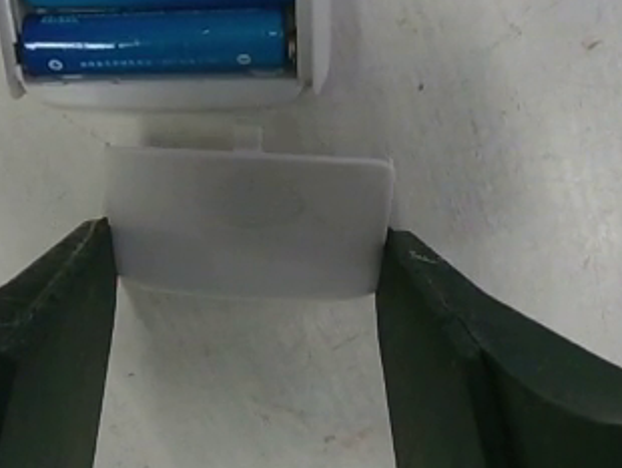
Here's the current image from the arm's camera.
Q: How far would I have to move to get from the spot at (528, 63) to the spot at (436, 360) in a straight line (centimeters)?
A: Somewhere around 6 cm.
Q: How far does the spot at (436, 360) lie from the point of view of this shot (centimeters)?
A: I'd say 10 cm.
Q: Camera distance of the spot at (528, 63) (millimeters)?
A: 136 mm, roughly.
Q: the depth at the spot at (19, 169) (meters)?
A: The camera is 0.15 m from the spot at (19, 169).
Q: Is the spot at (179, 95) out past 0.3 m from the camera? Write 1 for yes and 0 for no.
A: 0
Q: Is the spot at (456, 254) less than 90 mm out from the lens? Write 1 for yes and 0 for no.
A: 0
